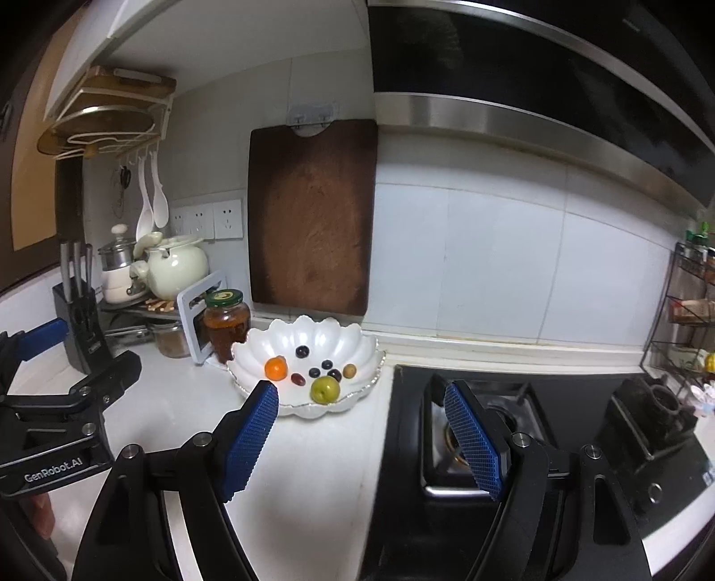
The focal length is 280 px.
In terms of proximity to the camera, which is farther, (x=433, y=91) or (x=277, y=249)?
(x=277, y=249)

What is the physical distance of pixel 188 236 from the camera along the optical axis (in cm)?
54.6

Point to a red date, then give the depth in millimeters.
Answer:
(297, 379), 484 millimeters

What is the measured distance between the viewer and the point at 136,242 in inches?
19.61

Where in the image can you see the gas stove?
(513,428)

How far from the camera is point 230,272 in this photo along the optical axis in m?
0.63

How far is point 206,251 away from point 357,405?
52.5 cm

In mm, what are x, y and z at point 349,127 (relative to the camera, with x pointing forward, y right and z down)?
(434, -21, -335)

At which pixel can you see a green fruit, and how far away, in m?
(324, 388), 0.426 m

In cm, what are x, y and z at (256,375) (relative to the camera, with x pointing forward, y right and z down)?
(48.9, -19.9, 13.0)

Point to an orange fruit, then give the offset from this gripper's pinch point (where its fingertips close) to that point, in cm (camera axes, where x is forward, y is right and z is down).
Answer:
(275, 368), offset (35.6, -16.0, 7.6)

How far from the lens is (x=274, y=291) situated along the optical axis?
590 mm

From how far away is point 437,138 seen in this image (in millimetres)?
437

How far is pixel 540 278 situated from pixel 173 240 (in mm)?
815

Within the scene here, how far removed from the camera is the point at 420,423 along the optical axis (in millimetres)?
414

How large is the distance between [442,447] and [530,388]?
0.19 metres

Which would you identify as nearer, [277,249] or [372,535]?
[372,535]

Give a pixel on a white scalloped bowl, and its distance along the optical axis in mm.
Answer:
(357, 346), 567 mm

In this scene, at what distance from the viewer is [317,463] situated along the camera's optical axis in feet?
1.11

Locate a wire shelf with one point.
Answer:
(689, 313)

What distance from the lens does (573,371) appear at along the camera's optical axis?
1.690ft

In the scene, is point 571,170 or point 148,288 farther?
point 148,288

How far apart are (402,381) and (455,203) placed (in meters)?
0.36
